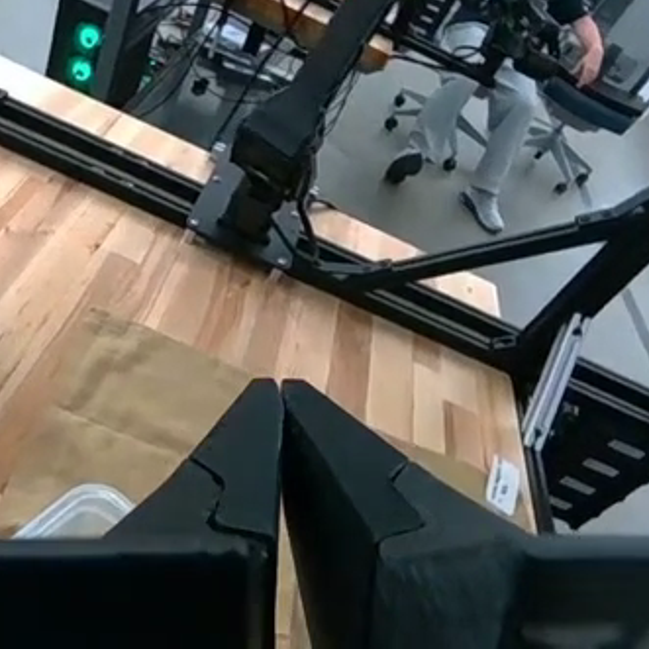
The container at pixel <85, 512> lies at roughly 385 millimetres from the camera.
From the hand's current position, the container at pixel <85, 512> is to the left.
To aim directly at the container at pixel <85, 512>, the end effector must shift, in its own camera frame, down.
